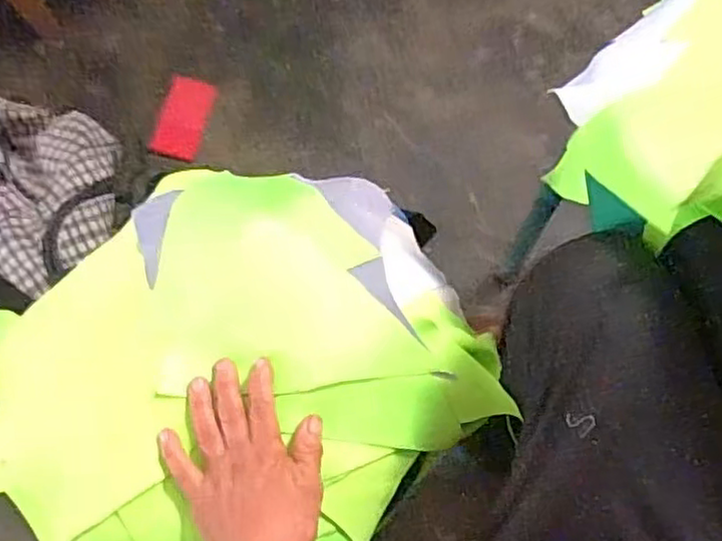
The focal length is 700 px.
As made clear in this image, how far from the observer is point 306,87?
1069 millimetres

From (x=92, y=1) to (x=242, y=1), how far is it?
0.216m

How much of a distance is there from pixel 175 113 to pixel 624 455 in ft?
2.788

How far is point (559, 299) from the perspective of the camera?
450mm

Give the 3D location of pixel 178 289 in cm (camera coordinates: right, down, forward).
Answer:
(-14.3, 1.7, 56.6)

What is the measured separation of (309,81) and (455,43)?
0.230 metres

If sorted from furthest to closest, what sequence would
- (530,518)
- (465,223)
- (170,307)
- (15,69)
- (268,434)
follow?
(15,69), (465,223), (170,307), (268,434), (530,518)

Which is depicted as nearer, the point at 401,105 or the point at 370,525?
the point at 370,525

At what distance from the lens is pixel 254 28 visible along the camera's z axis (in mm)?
1123

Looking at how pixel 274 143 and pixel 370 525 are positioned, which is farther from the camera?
pixel 274 143

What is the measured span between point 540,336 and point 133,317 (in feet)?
1.058

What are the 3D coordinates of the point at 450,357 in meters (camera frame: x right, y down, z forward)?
(0.071, 0.068, 0.536)

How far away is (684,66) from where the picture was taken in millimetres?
493

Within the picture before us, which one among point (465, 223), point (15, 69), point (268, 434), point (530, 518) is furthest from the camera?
point (15, 69)

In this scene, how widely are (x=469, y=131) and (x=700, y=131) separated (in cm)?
56.6

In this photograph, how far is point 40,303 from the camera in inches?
23.39

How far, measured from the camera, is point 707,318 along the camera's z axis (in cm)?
44.4

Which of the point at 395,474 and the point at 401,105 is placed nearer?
the point at 395,474

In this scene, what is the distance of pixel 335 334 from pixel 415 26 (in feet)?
2.325

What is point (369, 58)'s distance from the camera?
3.565ft

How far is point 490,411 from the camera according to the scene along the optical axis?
53.5cm

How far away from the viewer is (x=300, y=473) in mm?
483

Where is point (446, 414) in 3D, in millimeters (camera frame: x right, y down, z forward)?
(68, 113, 532)
